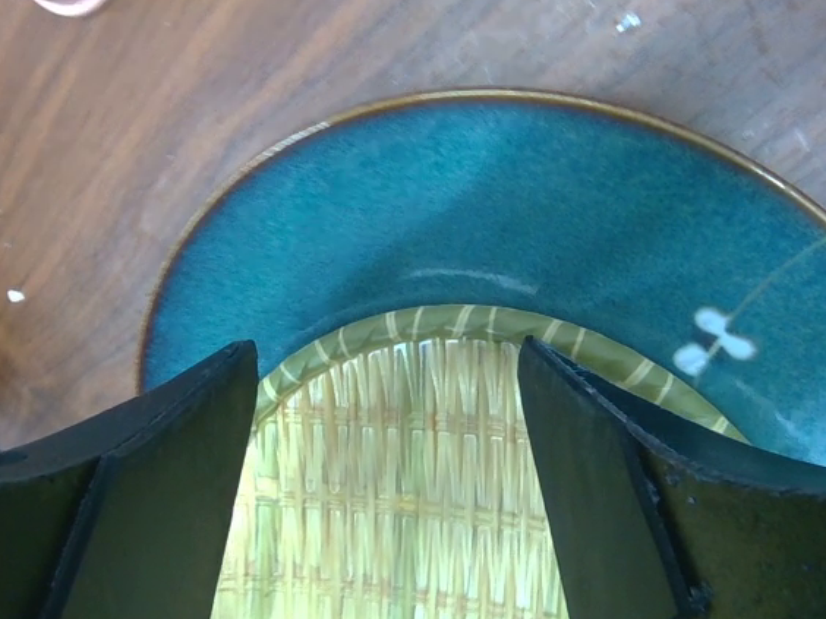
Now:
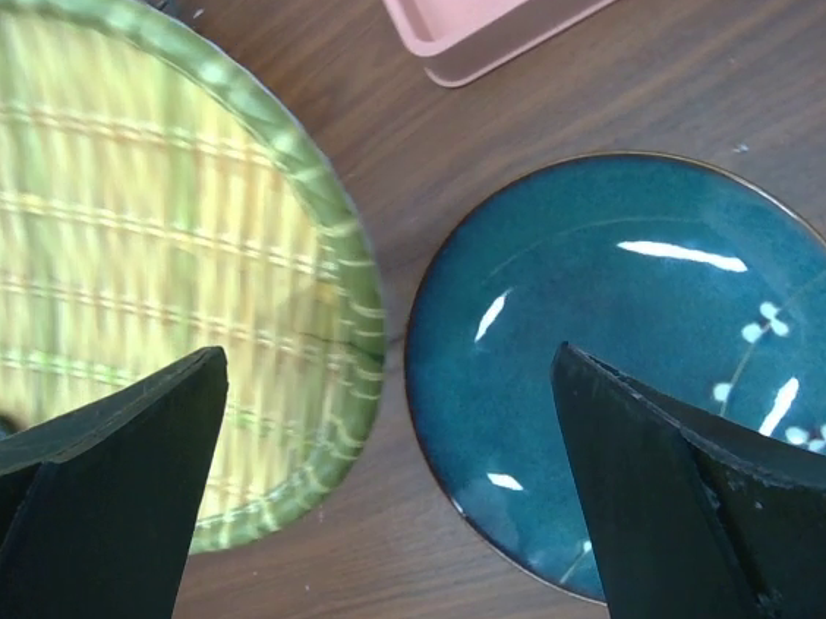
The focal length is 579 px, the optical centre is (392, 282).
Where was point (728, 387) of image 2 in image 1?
hidden
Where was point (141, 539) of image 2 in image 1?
on the gripper
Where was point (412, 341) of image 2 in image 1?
hidden
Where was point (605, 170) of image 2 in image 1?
[381, 141]
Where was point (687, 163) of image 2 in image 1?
[537, 91]
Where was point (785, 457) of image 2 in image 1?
on the gripper
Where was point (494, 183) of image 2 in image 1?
[218, 179]
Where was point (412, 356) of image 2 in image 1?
hidden
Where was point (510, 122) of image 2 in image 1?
[205, 59]
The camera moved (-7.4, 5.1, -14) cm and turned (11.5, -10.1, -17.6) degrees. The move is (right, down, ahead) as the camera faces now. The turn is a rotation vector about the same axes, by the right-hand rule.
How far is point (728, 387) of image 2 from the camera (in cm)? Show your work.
Same point in image 1: hidden, so can't triangulate
Estimated depth ≈ 25.5 cm
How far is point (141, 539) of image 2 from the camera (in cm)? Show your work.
Same point in image 1: it moves with the camera, so can't triangulate
Estimated depth ≈ 9.7 cm
